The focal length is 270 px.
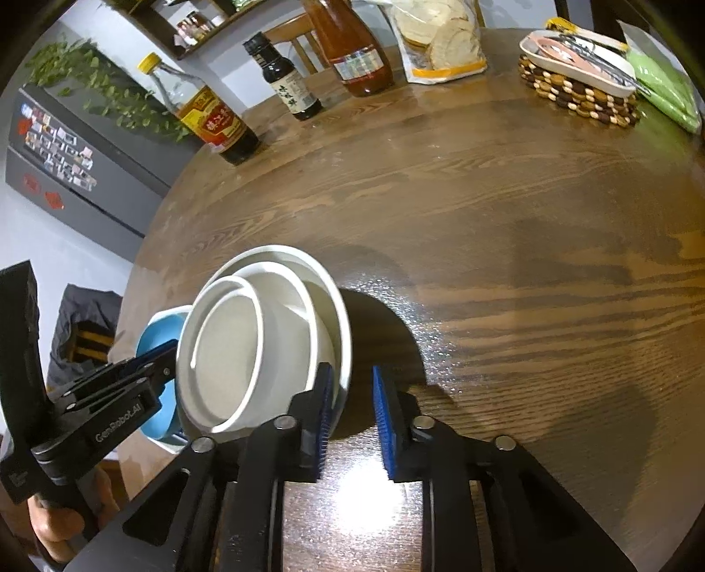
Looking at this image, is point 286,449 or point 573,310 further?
point 573,310

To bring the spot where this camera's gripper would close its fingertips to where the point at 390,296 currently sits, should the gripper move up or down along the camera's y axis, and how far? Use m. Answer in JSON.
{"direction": "up", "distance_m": 0.040}

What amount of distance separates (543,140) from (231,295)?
0.283 m

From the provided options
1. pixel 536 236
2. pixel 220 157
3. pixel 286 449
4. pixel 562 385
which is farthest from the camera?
pixel 220 157

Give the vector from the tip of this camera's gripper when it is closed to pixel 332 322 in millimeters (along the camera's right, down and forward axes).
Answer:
(-10, -26, 5)

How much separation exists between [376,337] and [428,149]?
17.4 centimetres

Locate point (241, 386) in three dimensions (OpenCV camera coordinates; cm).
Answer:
(-7.1, 5.6, 16.1)

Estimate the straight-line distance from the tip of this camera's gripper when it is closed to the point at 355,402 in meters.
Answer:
0.045

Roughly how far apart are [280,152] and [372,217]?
20.9 centimetres

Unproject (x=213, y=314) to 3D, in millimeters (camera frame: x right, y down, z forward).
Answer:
(-90, 8, 161)

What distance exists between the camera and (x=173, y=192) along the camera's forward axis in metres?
0.499

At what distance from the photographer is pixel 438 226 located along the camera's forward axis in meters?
0.182

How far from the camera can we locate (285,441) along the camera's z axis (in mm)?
72

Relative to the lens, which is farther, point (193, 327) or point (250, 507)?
point (193, 327)

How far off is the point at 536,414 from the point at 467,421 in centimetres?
4.1

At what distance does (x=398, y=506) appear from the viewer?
0.128 m

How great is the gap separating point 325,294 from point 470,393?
98mm

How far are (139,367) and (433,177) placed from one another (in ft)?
0.867

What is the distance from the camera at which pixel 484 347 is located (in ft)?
0.467

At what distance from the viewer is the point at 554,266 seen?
0.136m

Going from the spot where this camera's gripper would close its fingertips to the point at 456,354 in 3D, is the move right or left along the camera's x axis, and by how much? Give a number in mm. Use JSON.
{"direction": "right", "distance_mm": 61}

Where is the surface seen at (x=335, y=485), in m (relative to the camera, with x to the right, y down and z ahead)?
(-0.010, 0.121, 0.148)

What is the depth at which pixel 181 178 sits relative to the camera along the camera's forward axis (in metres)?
0.512

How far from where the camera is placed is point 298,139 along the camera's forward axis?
31.6 centimetres

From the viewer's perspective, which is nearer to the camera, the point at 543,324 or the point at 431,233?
the point at 543,324

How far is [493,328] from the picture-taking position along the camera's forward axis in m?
0.143

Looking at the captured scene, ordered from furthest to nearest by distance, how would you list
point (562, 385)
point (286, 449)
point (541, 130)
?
point (541, 130), point (562, 385), point (286, 449)
